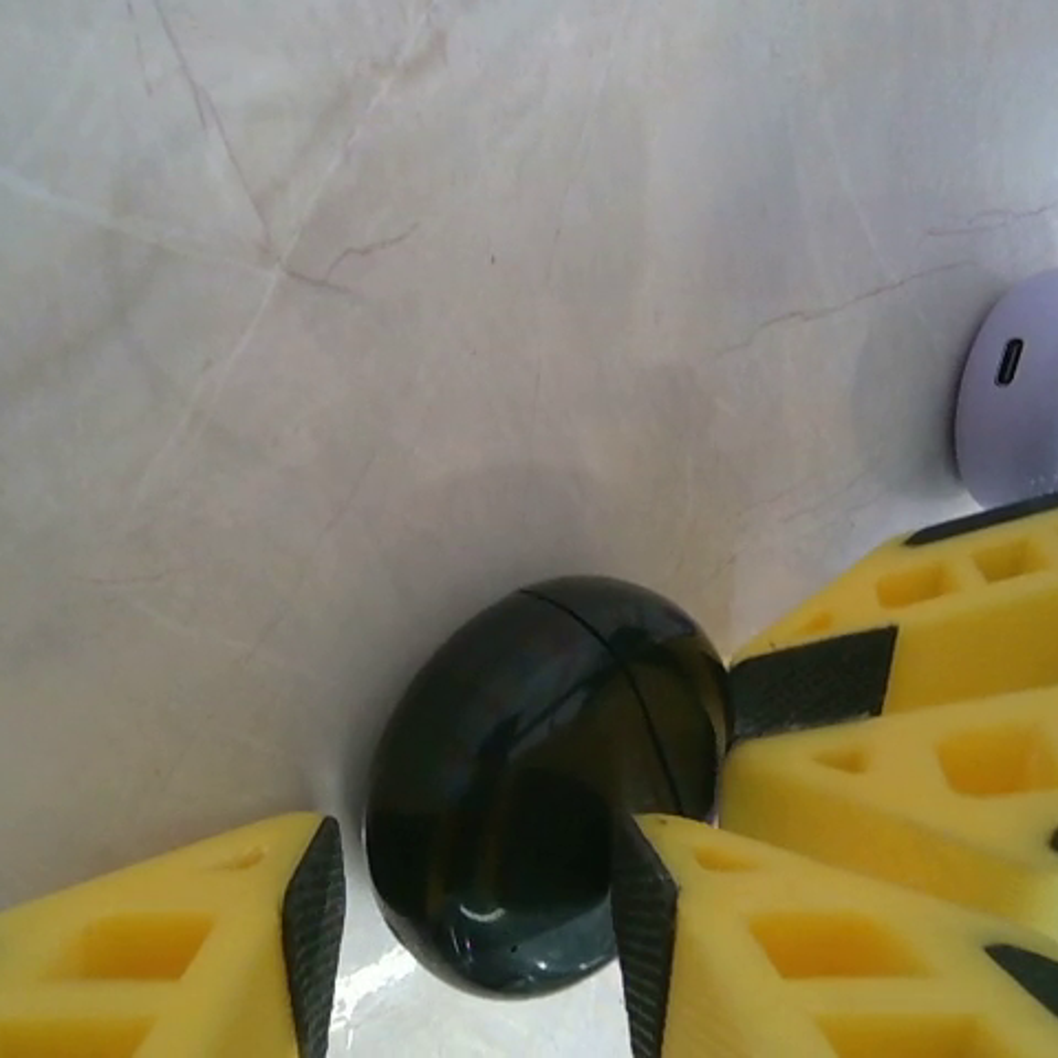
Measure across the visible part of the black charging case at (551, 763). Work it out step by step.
Real size ~ 4.7 cm
Edges: (417, 955), (667, 600)
Apparent size = sqrt((667 - 417)**2 + (955 - 600)**2) = 434 px
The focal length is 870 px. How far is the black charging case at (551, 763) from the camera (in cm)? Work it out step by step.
Distance from the camera = focal length * real size / apparent size = 870 * 4.7 / 434 = 9.4 cm
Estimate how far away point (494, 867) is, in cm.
8.6
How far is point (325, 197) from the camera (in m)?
0.079
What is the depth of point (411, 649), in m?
0.097
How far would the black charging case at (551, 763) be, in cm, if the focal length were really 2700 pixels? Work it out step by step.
Distance from the camera = focal length * real size / apparent size = 2700 * 4.7 / 434 = 29.2 cm
